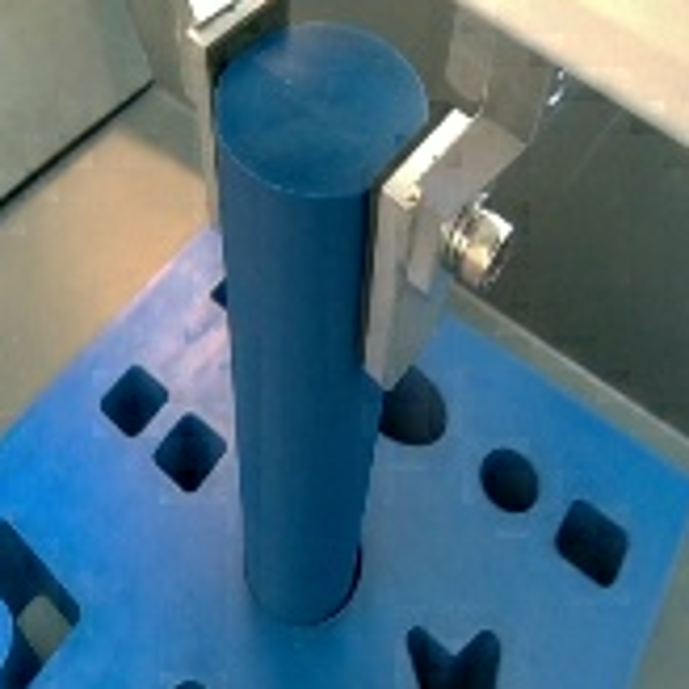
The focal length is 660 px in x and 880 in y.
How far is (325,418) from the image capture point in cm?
14.3

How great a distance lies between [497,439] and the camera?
26.3 cm

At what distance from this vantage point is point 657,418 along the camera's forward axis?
1.090 ft

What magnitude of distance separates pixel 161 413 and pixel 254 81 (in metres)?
0.161

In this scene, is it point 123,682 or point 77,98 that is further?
point 77,98

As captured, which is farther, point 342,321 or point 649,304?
point 649,304

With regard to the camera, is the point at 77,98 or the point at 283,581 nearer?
the point at 283,581

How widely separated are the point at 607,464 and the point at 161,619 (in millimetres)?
172

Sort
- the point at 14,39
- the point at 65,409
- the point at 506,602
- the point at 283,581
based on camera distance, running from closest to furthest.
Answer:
the point at 283,581 < the point at 506,602 < the point at 65,409 < the point at 14,39

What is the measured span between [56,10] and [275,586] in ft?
1.185

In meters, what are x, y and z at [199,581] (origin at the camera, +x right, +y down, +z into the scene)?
(-0.051, 0.063, 0.224)

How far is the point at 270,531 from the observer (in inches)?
6.86

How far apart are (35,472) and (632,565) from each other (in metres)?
0.222

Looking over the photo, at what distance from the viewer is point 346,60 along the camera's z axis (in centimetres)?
12.4

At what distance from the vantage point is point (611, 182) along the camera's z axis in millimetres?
307

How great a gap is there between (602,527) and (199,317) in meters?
0.175

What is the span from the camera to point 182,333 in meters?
0.283

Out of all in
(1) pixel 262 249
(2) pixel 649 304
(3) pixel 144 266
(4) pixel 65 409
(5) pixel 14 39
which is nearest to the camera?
(1) pixel 262 249

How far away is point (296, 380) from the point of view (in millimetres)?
135

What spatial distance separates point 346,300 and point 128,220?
0.305 m

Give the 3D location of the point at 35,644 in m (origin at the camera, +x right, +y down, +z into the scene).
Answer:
(-0.125, 0.091, 0.248)

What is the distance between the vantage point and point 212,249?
31.1 cm

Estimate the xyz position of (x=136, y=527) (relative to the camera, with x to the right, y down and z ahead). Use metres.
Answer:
(-0.077, 0.050, 0.233)
